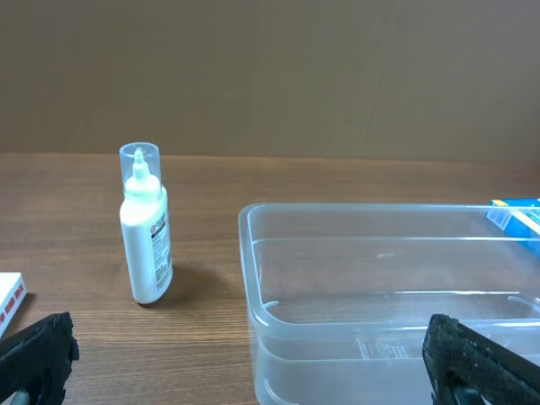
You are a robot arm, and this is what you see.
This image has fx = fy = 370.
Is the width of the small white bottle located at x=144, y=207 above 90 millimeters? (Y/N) N
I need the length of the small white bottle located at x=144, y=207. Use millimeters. Somewhere around 141 millimeters.
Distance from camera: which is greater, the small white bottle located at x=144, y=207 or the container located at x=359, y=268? That would be the container.
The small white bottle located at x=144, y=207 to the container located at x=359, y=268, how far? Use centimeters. They're about 19.9 centimeters apart.
